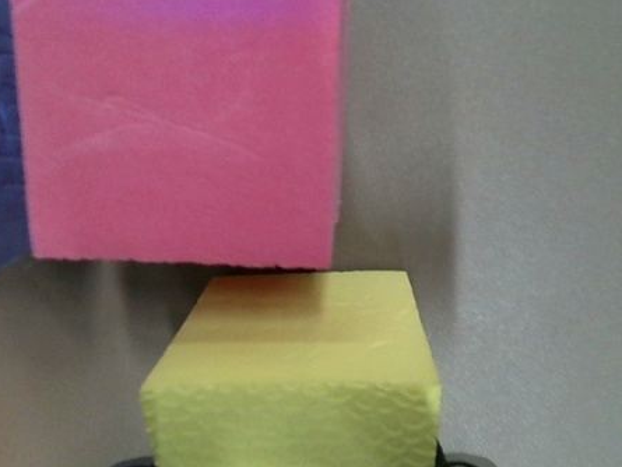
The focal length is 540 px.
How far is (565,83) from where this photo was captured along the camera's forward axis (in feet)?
0.495

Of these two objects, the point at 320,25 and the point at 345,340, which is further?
the point at 345,340

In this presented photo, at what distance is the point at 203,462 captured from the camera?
11.1 cm

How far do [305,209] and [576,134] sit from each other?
0.098 m

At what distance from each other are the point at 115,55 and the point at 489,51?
0.103m

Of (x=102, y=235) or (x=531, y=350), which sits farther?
(x=531, y=350)

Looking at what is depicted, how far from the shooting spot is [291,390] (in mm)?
105

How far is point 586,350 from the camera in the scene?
169mm

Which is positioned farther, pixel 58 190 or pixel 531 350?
pixel 531 350

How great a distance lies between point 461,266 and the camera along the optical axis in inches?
6.52

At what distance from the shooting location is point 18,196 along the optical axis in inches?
4.79

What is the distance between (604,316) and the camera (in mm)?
166

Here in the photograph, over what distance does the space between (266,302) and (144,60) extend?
0.071m

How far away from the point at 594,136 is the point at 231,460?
0.132m

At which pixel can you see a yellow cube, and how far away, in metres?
(301, 425), 0.107 metres

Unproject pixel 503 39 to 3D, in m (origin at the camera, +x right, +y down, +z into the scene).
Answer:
(0.055, -0.055, 0.149)

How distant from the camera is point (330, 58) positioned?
96mm

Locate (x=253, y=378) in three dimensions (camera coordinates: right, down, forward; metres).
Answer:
(-0.011, 0.028, 0.107)
